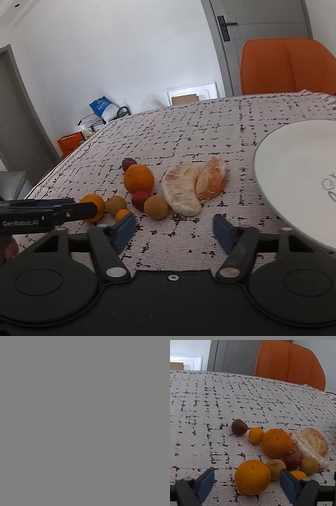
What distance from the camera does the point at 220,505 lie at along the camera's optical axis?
14.3 cm

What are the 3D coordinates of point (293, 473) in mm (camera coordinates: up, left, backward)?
(-59, -49, -182)

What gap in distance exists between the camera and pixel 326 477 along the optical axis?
0.213 m

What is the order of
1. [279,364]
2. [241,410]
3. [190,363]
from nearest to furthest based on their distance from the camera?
1. [241,410]
2. [279,364]
3. [190,363]

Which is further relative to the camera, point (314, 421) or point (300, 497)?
point (314, 421)

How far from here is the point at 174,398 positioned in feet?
0.959

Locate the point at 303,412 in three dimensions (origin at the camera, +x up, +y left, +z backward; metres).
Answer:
(0.028, -0.122, -0.381)

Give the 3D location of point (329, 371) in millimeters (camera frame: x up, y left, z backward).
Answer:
(436, -635, -1185)

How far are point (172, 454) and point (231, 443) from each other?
8.6 centimetres

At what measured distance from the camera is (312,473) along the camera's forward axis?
204 millimetres

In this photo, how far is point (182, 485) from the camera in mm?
85

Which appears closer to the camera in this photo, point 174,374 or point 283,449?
point 283,449

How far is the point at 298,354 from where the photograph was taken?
84.2 cm

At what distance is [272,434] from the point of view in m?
0.215

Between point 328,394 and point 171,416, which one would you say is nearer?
point 171,416

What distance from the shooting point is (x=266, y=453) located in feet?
0.708

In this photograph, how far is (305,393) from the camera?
1.636 feet

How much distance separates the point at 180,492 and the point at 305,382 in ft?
3.043

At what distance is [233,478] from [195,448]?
0.066m

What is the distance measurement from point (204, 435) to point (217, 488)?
89 mm

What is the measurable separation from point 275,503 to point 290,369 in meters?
0.817

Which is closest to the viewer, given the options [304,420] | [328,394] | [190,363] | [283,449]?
[283,449]

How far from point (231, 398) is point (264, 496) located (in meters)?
0.227
